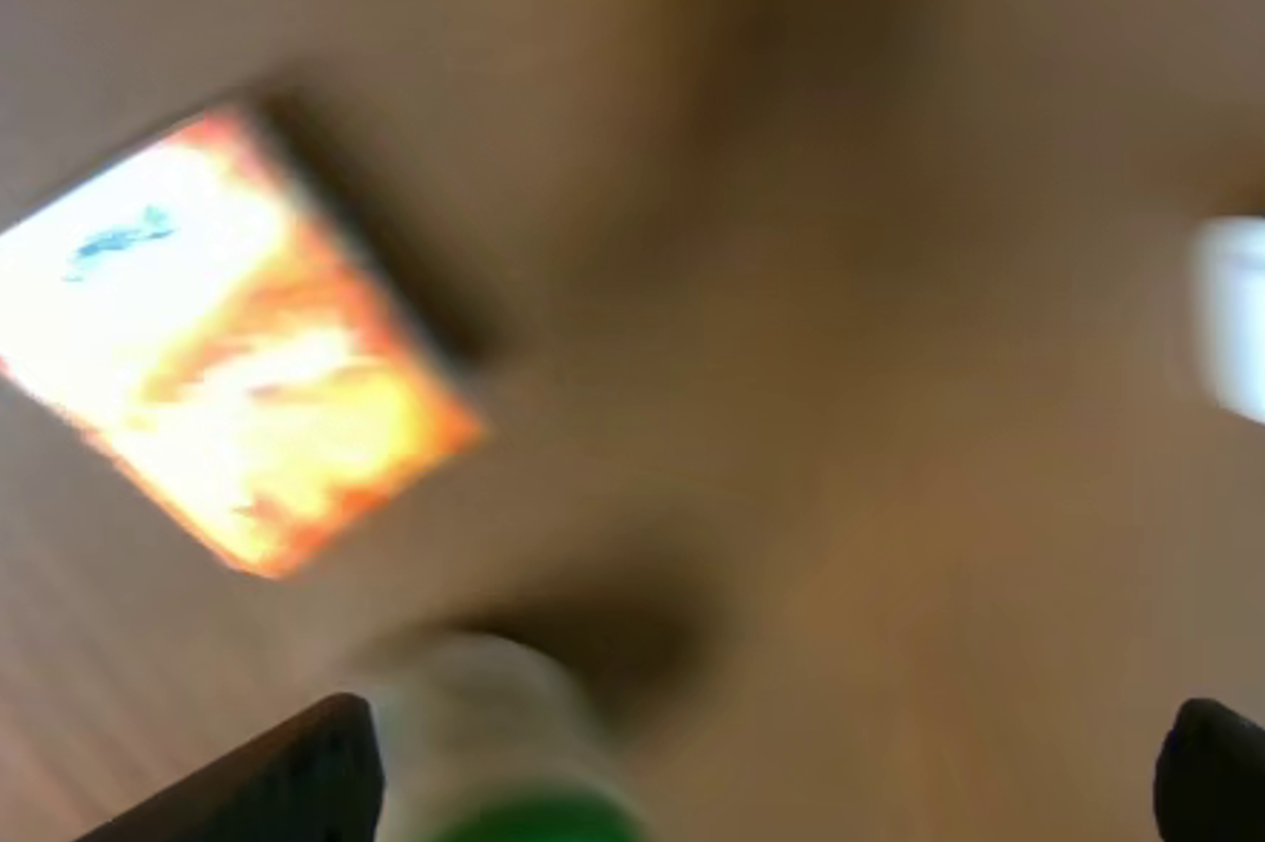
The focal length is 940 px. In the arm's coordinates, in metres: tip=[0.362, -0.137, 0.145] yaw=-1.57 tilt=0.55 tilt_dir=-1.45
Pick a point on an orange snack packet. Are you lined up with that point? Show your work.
Orange snack packet: pixel (176, 306)
Spot straight below the gripper: (416, 347)
Offset right in the image ≈ -0.045 m
Offset up in the image ≈ 0.018 m
Image right, in the arm's axes = (cos(yaw), sin(yaw)) = (cos(-1.57), sin(-1.57)) = (0.001, -1.000)
Image up, in the arm's axes = (-sin(yaw), cos(yaw)) = (1.000, 0.001)
Move = offset right × image right + offset up × image up = -0.045 × (0.001, -1.000) + 0.018 × (1.000, 0.001) = (0.018, 0.045) m
Target = tip + move = (0.362, -0.137) + (0.018, 0.045) = (0.380, -0.092) m
Length of the move = √(0.018² + 0.045²) = 0.048 m
Lined up (within 0.02 m)? 0.048 ≥ 0.02, so no
